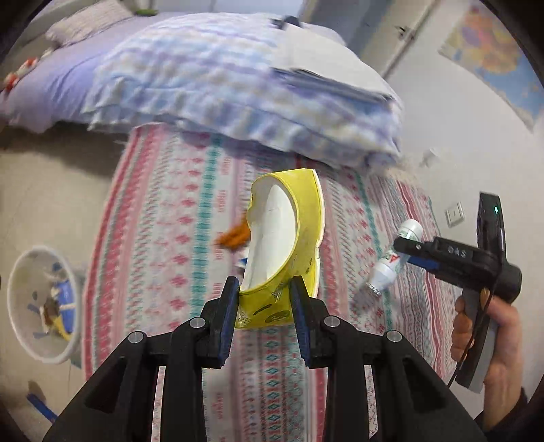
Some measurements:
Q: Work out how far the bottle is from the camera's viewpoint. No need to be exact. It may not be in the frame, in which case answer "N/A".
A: Somewhere near 24 cm.
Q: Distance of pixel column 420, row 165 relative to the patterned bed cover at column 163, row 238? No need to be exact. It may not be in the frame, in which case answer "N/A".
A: It's about 125 cm.
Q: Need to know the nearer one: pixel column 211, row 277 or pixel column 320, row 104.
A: Going with pixel column 211, row 277.
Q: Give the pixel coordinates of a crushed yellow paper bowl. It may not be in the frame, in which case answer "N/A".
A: column 286, row 238
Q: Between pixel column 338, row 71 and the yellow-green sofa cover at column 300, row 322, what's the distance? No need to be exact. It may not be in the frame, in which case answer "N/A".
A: N/A
